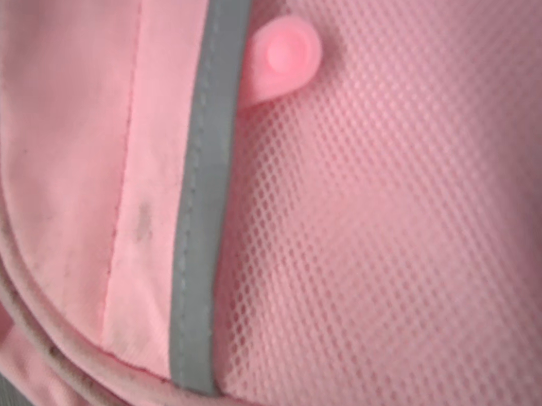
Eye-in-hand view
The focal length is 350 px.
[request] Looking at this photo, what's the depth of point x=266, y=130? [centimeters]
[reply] 6.4
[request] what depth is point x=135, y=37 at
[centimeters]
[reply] 6.8
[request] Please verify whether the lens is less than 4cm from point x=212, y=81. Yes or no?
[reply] No.
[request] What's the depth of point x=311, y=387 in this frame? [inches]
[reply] 2.6
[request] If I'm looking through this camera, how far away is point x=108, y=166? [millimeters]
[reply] 70
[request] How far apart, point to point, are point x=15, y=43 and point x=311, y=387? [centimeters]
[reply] 8.8
